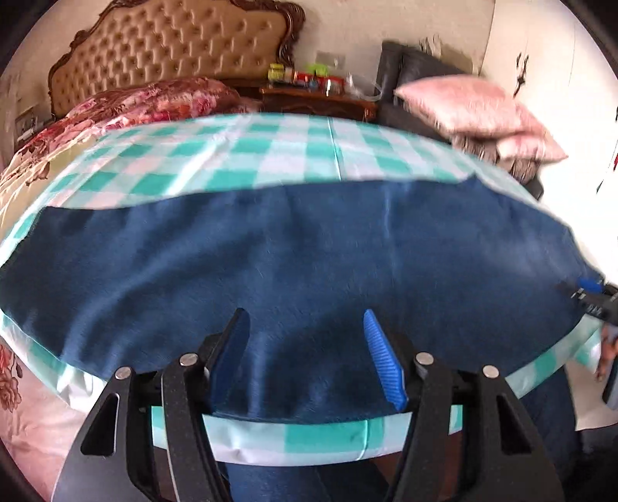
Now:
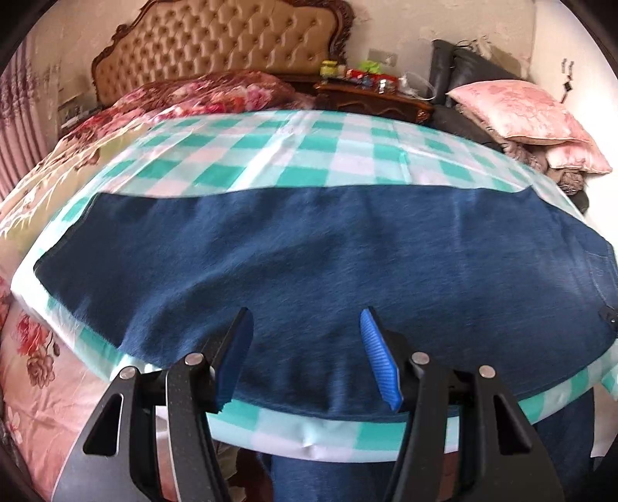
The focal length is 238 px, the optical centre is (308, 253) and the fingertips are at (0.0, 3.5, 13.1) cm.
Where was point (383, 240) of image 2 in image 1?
[305, 236]
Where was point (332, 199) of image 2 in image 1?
[255, 199]
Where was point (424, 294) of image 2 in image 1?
[348, 287]
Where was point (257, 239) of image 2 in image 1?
[179, 244]
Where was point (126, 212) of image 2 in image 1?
[67, 225]
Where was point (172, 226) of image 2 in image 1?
[106, 237]
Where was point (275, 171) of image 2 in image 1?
[206, 176]
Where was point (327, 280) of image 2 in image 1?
[245, 280]
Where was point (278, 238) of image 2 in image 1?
[199, 241]
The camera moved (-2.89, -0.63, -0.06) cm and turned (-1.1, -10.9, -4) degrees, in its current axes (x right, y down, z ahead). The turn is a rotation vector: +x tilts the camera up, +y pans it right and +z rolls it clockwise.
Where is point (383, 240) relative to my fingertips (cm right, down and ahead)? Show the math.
Match in image 1: (305, 236)
Lens distortion: too large to triangulate
Depth by eye ≈ 20.1 cm
Right of the camera ≈ 6.6 cm
Down from the camera ≈ -1.2 cm
Offset = (right, down, depth) − fingertips = (6.6, -1.2, 20.1) − (0.0, 3.5, 13.1) = (6.6, -4.7, 7.0) cm
Would closing now pinch that exact spot? no
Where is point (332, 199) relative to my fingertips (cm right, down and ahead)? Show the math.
Match in image 1: (255, 199)
Lens distortion: too large to triangulate
Depth by eye ≈ 23.2 cm
Right of the camera = (x − centre x) × depth ÷ focal length = (332 − 308) × 23.2 ÷ 238 = 2.3 cm
Down from the camera = (y − centre y) × depth ÷ focal length = (199 − 253) × 23.2 ÷ 238 = -5.3 cm
Offset = (right, down, depth) − fingertips = (2.3, -5.3, 23.2) − (0.0, 3.5, 13.1) = (2.3, -8.8, 10.1) cm
Would closing now pinch that exact spot? no
